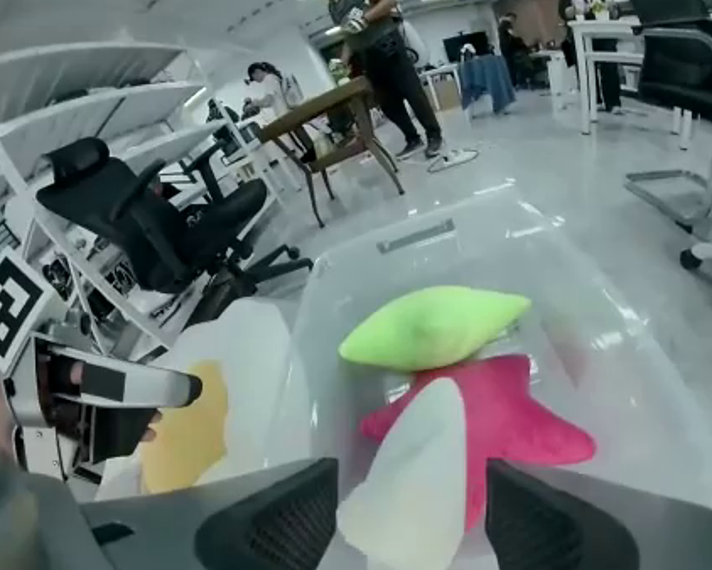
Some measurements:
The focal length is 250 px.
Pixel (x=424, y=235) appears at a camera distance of 54 centimeters.
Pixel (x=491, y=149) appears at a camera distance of 165 centimeters.
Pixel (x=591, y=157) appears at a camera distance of 108 centimeters.
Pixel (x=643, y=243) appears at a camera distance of 54 centimeters.
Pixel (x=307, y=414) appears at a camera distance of 38 centimeters.
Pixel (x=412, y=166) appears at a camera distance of 196 centimeters.
